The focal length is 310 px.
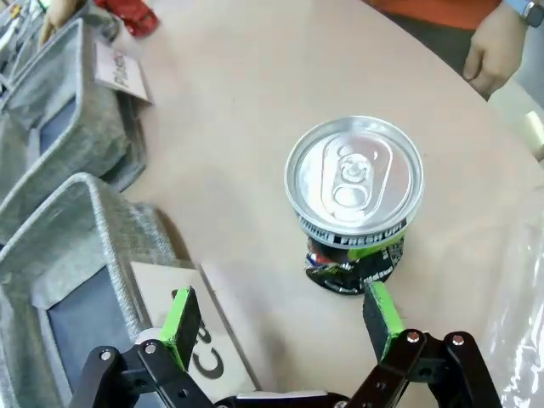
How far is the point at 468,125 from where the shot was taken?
0.232 metres

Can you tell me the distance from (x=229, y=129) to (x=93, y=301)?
224 millimetres

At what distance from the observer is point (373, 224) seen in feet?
0.349

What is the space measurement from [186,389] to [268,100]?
0.278 m

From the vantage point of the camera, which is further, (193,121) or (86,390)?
(193,121)

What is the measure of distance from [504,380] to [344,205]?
0.663 feet

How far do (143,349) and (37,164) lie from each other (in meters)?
0.236

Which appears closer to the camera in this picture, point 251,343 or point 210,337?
point 210,337

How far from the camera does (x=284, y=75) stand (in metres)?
0.305

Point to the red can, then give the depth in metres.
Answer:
(127,13), 0.371 metres

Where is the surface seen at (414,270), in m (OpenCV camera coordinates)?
(0.105, 0.045, 0.210)

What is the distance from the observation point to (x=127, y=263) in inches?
7.24

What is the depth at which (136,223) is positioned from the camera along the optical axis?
225mm

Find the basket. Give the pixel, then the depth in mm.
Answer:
(111, 221), 194 mm

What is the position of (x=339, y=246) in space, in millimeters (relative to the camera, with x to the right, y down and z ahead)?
(24, 13, 112)

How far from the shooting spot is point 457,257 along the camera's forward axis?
20.3cm

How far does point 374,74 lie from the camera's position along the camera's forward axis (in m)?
0.276

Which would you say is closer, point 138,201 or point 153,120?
point 138,201

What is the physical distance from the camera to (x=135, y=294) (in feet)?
0.564
